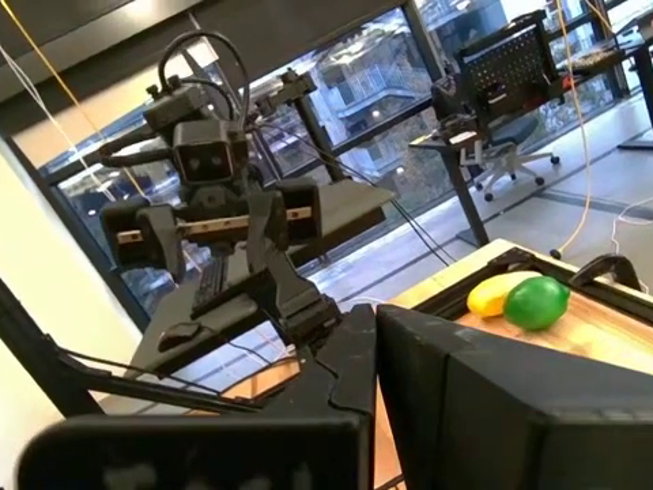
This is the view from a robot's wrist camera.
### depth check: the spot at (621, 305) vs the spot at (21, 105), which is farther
The spot at (21, 105)

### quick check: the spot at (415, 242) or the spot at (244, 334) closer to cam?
The spot at (244, 334)

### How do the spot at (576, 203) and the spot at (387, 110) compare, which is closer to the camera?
The spot at (576, 203)

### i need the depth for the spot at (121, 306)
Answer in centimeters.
About 362 cm

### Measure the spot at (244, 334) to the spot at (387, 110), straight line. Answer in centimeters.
About 293 cm

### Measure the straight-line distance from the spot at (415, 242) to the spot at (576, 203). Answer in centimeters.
About 111 cm

